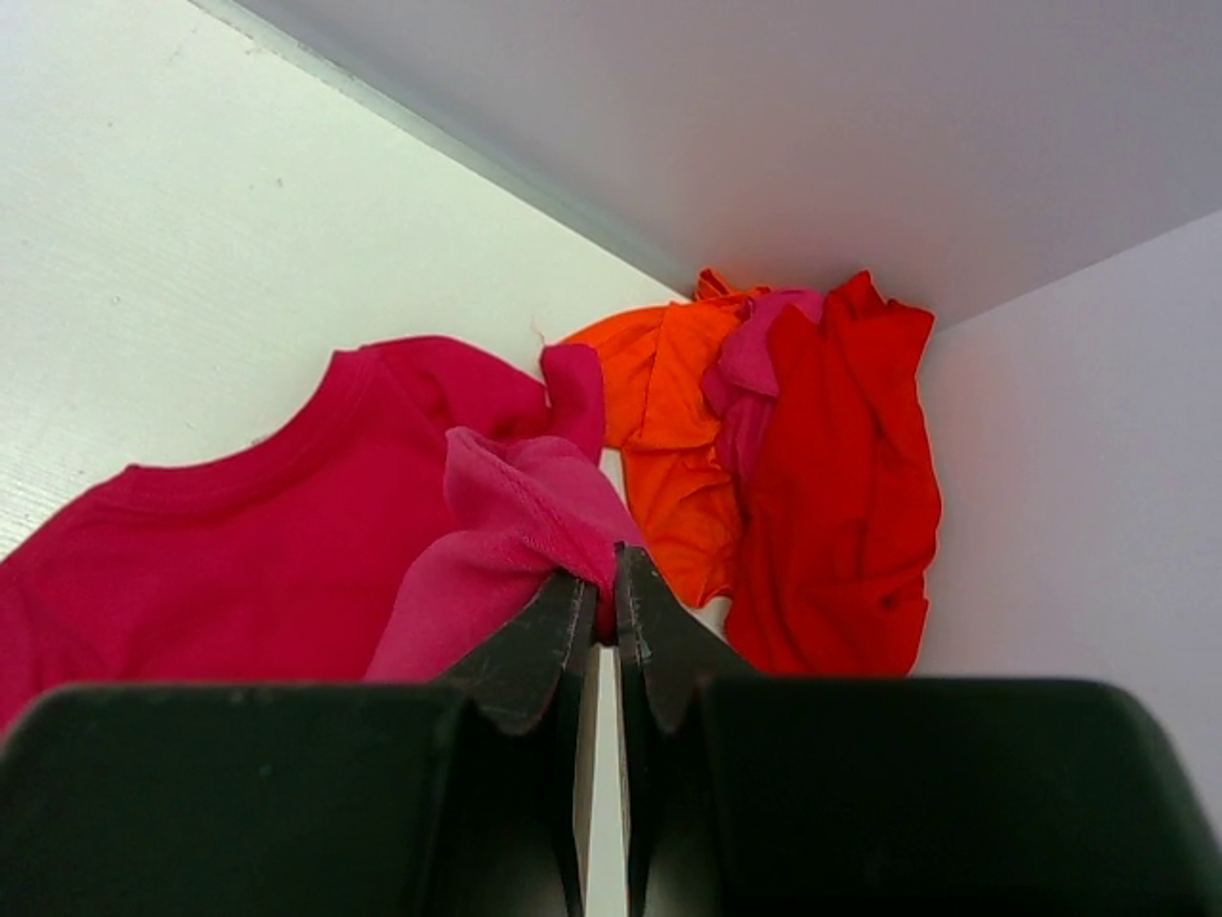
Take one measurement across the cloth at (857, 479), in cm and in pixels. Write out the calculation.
True span ≈ 12.6 cm
Edge pixels: (758, 464), (937, 491)
Span in the image = sqrt((937 - 758)^2 + (491 - 464)^2) = 181 px
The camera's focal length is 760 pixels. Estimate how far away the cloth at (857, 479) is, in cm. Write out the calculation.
Distance from the camera = focal length * true span / span in the image = 760 * 12.6 / 181 = 52.9 cm
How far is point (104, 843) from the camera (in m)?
0.030
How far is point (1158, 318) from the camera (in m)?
0.475
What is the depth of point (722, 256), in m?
0.640
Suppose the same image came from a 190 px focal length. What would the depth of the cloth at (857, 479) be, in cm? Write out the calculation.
Distance from the camera = focal length * true span / span in the image = 190 * 12.6 / 181 = 13.2 cm
